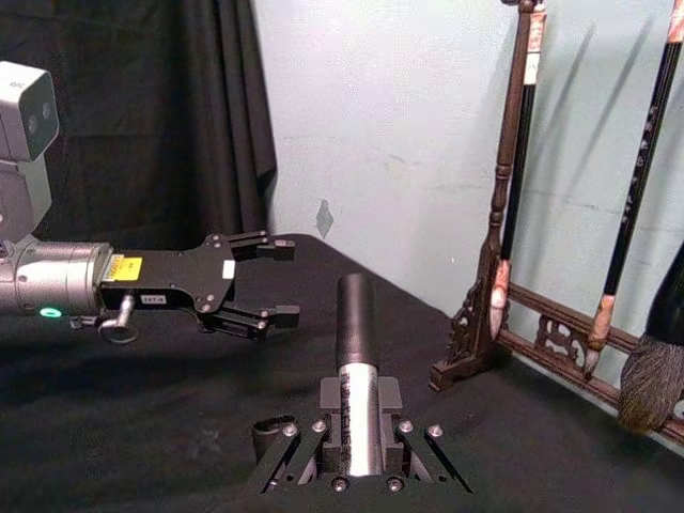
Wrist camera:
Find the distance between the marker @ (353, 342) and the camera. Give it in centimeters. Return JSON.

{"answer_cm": 16.0}

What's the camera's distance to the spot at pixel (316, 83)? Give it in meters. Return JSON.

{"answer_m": 0.725}

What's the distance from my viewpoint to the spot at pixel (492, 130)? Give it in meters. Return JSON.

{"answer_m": 0.429}

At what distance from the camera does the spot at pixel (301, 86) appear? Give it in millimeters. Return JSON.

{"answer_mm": 774}

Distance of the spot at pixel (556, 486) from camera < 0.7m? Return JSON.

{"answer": true}

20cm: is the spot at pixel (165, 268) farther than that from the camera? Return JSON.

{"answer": true}

